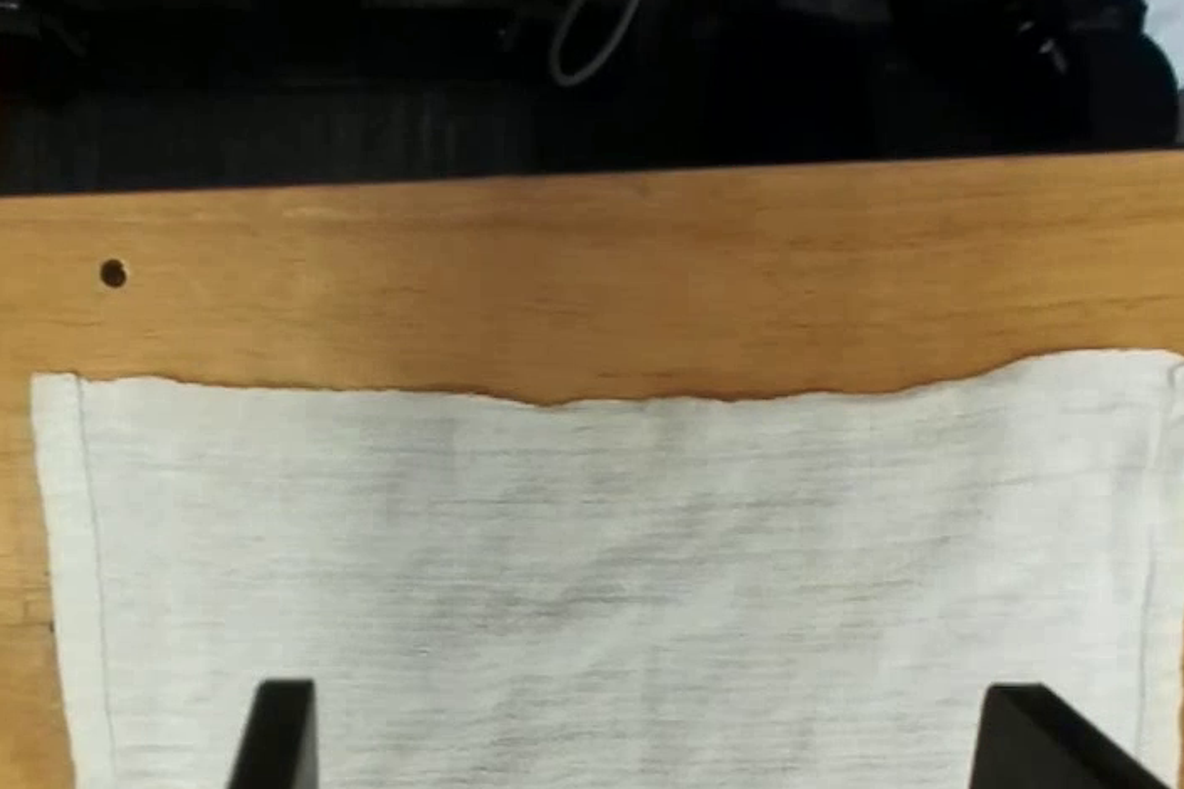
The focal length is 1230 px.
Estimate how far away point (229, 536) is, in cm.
42.2
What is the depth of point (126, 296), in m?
0.407
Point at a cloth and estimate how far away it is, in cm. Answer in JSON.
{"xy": [649, 618], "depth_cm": 43.2}
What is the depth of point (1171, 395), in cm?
42.2
